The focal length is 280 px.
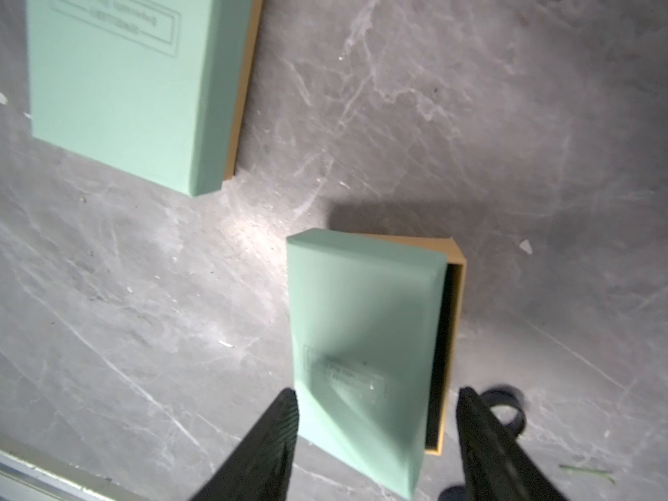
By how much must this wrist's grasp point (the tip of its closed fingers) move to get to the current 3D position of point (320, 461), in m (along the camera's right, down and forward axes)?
(-0.019, 0.058, 0.061)

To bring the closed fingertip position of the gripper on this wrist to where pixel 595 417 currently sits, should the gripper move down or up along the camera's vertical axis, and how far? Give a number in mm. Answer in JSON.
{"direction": "down", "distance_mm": 23}

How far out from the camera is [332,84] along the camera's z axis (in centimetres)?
9.9

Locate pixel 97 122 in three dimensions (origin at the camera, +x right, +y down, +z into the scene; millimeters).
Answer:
(-67, -34, 89)

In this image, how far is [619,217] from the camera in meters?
0.092

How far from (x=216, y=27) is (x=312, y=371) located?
3.93 inches

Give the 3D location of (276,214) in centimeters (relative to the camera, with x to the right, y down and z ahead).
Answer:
(-2.2, -1.4, 11.8)

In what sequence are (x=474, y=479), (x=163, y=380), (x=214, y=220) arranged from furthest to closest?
(x=163, y=380) → (x=214, y=220) → (x=474, y=479)

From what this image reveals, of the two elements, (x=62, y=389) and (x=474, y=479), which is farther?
(x=62, y=389)

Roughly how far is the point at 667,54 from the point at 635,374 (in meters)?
0.117

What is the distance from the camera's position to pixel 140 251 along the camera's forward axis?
13.6 centimetres

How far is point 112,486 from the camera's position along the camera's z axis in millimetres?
191

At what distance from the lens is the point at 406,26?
0.089 metres

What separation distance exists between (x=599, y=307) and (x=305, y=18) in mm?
152

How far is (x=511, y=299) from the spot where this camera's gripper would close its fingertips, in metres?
0.069

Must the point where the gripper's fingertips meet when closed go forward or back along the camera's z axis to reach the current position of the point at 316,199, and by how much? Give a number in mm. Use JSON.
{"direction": "forward", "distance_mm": 18}

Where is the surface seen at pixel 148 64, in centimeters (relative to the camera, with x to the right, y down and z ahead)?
(-4.9, -4.7, 8.1)

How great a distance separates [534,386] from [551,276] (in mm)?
51

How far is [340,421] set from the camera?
9.9 centimetres

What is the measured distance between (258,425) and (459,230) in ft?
0.295

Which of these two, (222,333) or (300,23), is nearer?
(300,23)

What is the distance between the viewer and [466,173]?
0.099 m

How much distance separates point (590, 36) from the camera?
0.260 ft

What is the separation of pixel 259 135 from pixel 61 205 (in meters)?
0.095

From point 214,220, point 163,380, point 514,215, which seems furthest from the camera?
point 163,380

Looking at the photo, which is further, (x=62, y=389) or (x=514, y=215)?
(x=62, y=389)

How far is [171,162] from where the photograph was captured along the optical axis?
8.9 cm
